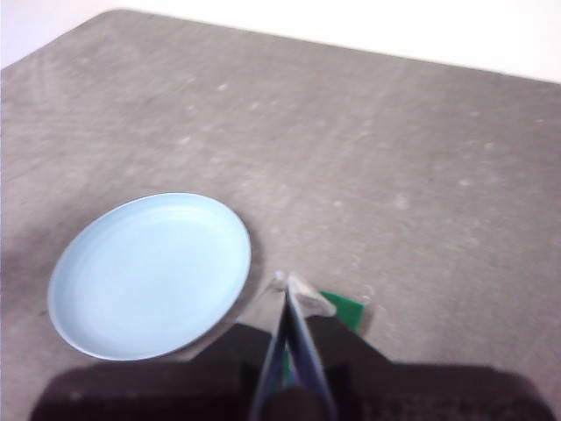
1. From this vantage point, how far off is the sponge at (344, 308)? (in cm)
35.3 cm
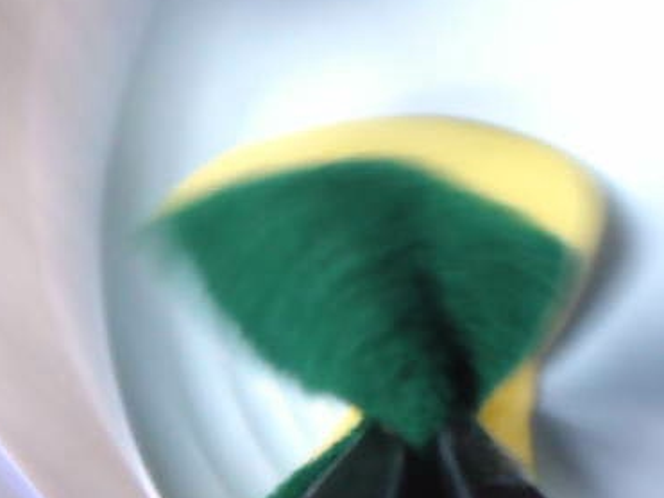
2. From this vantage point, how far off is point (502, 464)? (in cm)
10.7 cm
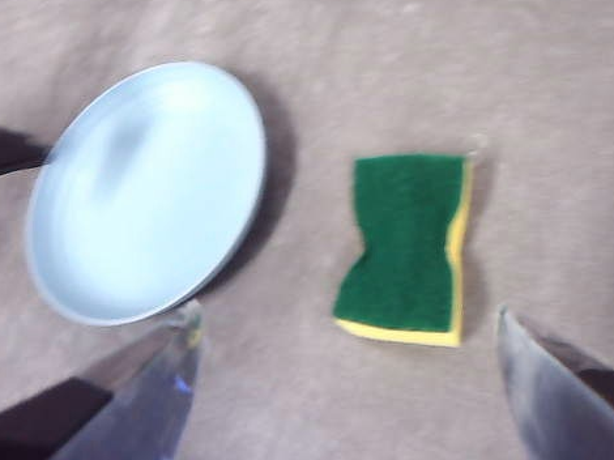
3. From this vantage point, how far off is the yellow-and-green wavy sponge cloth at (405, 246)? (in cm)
31.2 cm
